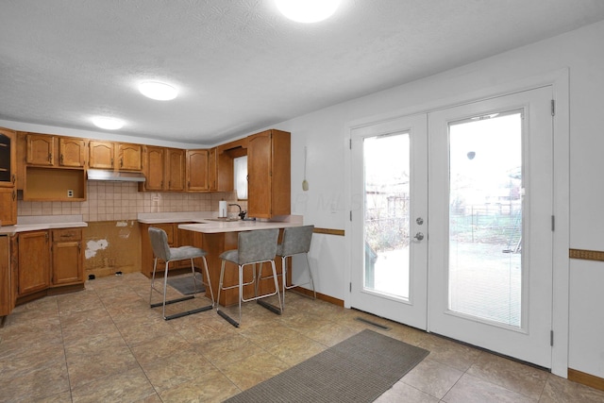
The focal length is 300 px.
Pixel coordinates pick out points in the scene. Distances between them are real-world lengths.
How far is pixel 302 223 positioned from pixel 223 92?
189 cm

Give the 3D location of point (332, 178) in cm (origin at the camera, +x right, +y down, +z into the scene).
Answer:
(37, -28, 364)

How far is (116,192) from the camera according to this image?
5117 mm

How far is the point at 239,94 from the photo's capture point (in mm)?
3283

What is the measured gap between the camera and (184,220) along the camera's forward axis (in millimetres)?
5305

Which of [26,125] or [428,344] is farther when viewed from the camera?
[26,125]

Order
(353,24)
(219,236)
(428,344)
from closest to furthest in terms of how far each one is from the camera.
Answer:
(353,24)
(428,344)
(219,236)

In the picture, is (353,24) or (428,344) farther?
(428,344)

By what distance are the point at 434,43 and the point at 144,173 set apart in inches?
186

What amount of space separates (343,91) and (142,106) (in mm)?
2405

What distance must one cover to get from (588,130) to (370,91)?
180 cm

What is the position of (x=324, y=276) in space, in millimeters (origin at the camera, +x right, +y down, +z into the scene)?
(277, 932, 3744)

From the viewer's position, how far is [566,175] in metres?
2.07

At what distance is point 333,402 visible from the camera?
6.13 feet

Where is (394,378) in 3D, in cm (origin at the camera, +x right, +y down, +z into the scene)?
(65, 125, 211)

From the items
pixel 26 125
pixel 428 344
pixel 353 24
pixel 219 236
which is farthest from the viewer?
pixel 26 125

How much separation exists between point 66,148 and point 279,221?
331 cm

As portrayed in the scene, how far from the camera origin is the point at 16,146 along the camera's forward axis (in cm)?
396

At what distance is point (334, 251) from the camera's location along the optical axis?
3.63m

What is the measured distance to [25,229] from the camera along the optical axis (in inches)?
141

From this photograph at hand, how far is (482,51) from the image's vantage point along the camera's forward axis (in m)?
2.32

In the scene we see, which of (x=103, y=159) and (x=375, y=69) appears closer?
(x=375, y=69)

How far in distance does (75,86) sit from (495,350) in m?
4.48
